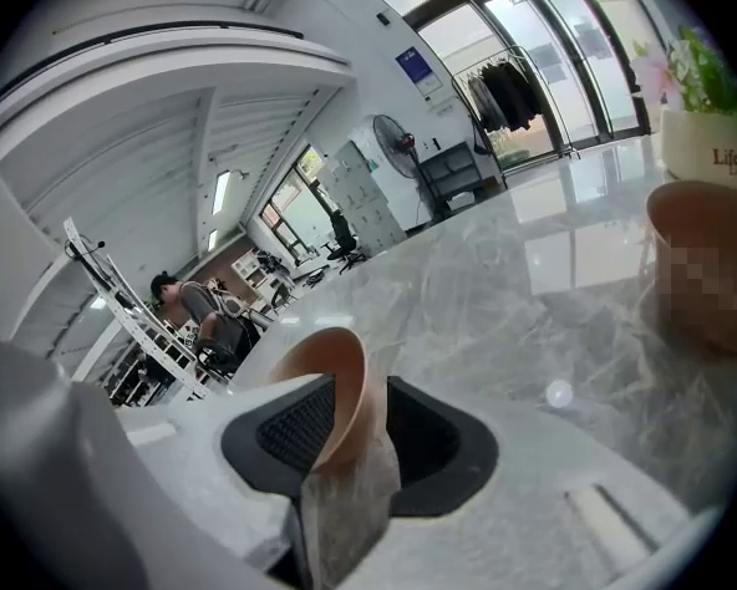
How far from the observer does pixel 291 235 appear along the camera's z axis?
4.920 meters

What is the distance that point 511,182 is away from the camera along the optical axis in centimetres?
192.0

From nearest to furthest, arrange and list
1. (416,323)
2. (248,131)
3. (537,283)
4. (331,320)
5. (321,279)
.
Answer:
(537,283) → (416,323) → (331,320) → (248,131) → (321,279)

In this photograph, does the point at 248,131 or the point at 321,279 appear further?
the point at 321,279

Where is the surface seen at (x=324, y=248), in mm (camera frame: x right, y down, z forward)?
(-959, -1013, 3938)

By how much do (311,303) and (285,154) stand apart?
4.169m

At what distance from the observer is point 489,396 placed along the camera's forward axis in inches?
3.75

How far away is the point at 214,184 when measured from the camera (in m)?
2.401

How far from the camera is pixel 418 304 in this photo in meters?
0.196

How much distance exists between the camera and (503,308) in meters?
0.131

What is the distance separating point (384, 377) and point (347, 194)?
3.158 metres

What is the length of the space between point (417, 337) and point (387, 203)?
2.802m

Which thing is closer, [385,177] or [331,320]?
[331,320]

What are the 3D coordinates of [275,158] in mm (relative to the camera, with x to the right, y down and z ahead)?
(-1935, -2853, 3133)

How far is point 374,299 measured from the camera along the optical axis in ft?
0.845

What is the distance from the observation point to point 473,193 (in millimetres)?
2158

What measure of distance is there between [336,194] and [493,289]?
3.272 meters

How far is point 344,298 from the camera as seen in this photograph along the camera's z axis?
31.7cm

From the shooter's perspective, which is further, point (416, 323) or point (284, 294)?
point (284, 294)

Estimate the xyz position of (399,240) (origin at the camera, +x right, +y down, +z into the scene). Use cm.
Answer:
(50.8, -89.4, 301.7)

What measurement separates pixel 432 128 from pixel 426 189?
856 millimetres

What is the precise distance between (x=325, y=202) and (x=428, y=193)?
8.639ft

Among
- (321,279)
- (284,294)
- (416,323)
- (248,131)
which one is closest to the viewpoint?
(416,323)
